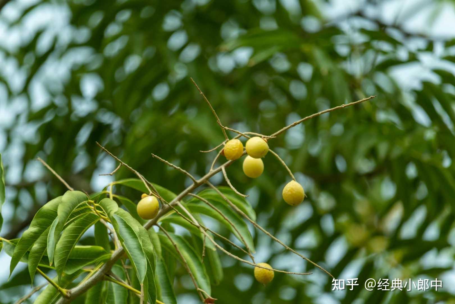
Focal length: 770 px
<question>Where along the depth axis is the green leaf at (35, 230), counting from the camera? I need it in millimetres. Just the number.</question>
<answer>711</answer>
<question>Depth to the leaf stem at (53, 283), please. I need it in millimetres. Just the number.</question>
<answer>703</answer>
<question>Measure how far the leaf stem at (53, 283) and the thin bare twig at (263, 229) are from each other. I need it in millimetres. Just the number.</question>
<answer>198</answer>
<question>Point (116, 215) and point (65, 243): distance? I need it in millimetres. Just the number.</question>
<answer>56</answer>
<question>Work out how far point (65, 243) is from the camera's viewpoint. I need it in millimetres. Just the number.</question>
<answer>714</answer>
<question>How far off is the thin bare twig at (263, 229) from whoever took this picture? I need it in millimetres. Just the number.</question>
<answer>674</answer>
